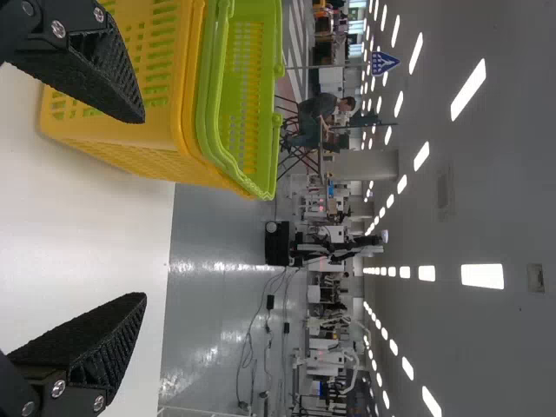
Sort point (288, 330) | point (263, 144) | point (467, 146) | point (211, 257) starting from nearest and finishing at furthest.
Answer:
point (263, 144) < point (211, 257) < point (467, 146) < point (288, 330)

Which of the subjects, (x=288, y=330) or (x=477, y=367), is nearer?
(x=477, y=367)

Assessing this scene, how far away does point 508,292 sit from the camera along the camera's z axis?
11.381ft

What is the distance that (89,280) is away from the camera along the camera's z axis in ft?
1.409

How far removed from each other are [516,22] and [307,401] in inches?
294.08

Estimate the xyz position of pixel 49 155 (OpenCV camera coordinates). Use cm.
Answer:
(-25.0, -5.6, 36.5)

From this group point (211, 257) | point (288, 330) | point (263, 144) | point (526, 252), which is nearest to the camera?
point (263, 144)

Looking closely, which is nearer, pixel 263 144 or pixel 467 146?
pixel 263 144

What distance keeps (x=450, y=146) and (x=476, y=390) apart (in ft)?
10.992

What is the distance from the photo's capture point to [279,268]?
550.9 centimetres

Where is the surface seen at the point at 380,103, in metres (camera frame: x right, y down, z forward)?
(2.394, -2.514, 8.332)

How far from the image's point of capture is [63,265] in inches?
15.20

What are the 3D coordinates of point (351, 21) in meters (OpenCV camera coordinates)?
(1.730, -4.626, 8.463)

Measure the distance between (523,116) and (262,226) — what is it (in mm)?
3028

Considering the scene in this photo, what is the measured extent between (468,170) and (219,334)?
3.733 metres

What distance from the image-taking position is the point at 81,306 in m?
0.416

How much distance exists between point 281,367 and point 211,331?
346.4 cm

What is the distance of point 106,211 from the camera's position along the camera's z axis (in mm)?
457

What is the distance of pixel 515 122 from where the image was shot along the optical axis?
3.351m

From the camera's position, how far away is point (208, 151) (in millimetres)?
290

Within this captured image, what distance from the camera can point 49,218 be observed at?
1.194ft

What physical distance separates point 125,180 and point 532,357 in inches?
150.66

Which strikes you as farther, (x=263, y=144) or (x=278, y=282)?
(x=278, y=282)
